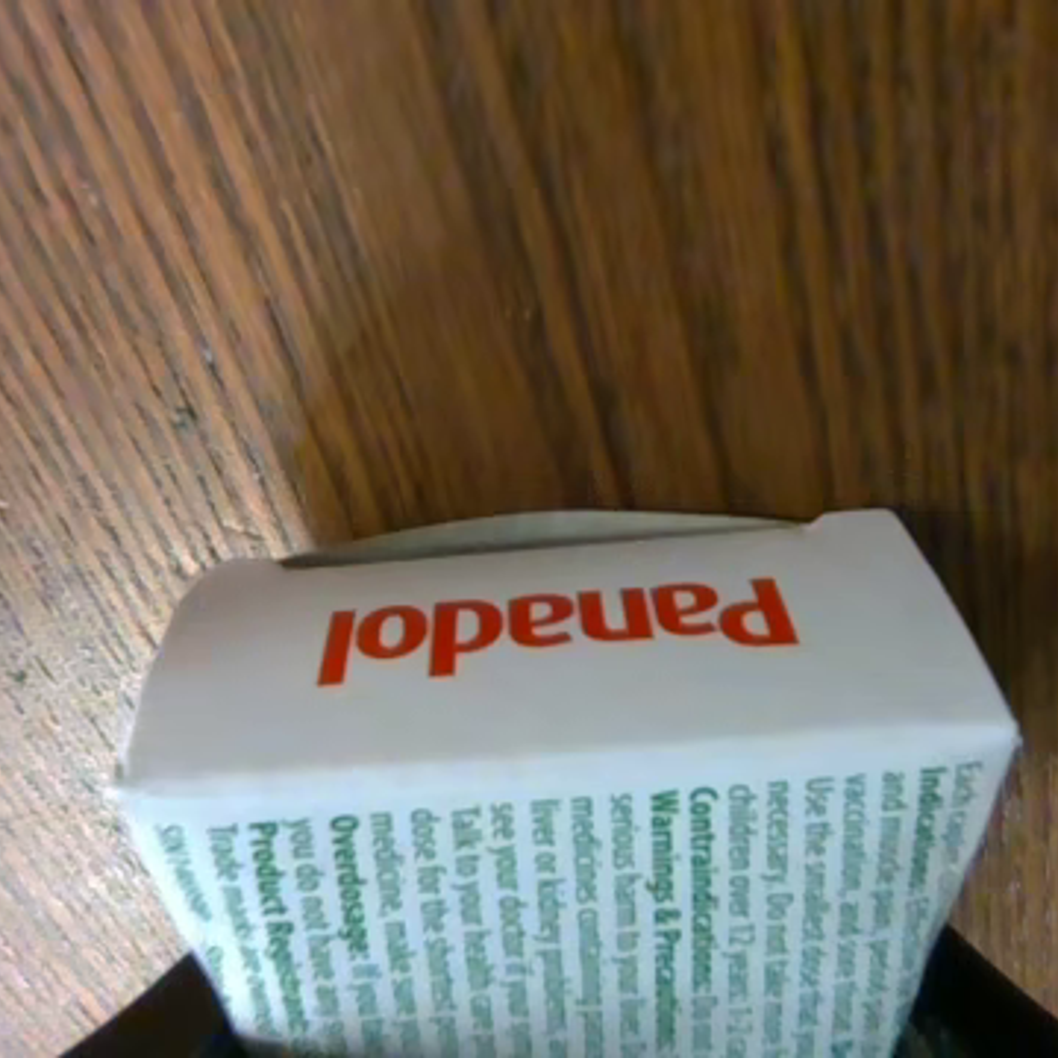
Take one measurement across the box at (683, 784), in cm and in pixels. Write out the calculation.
Physical span ≈ 4.7 cm
Edge pixels: (119, 790), (997, 781)
Span in pixels = √((997 − 119)² + (790 − 781)²) = 878 px
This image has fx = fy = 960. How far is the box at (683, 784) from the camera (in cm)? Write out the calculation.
Depth = focal length × physical span / span in pixels = 960 × 4.7 / 878 = 5.1 cm
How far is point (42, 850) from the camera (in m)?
0.097
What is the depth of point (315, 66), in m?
0.060
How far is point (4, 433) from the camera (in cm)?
7.3
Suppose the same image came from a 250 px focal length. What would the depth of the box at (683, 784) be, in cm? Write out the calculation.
Depth = focal length × physical span / span in pixels = 250 × 4.7 / 878 = 1.3 cm
